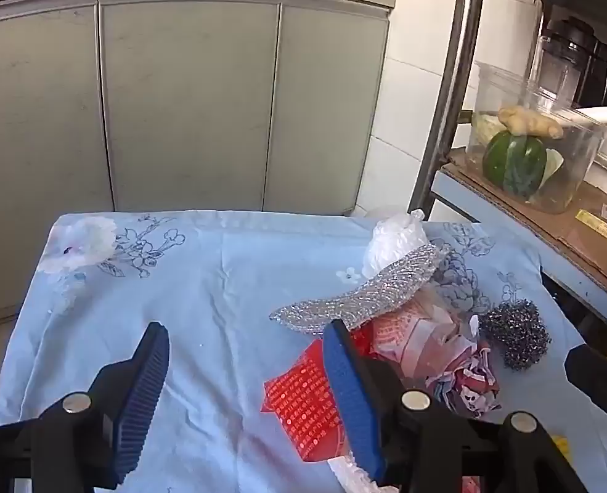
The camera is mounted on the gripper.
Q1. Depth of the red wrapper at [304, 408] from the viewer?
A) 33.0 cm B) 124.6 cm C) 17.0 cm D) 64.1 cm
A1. C) 17.0 cm

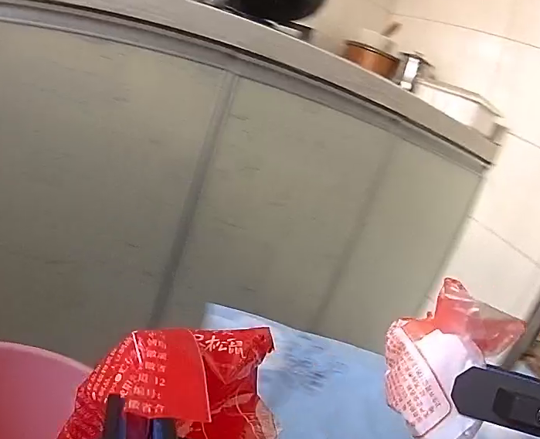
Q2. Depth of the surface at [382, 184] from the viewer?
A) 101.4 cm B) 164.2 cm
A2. A) 101.4 cm

